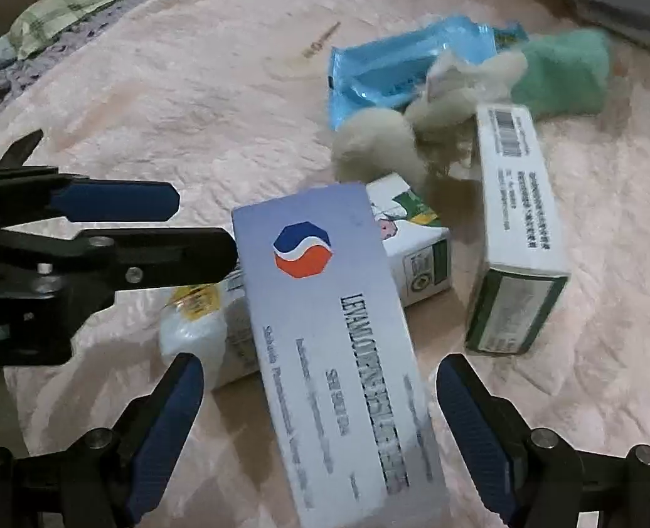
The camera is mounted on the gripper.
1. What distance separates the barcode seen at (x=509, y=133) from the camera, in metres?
0.138 m
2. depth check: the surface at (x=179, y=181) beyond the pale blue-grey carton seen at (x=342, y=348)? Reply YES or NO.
YES
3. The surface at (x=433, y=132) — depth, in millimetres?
158 mm
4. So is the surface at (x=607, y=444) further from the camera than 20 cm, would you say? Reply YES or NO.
NO
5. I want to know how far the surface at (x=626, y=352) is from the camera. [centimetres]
11.5 cm
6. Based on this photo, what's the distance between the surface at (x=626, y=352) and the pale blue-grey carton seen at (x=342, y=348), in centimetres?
11.4 cm
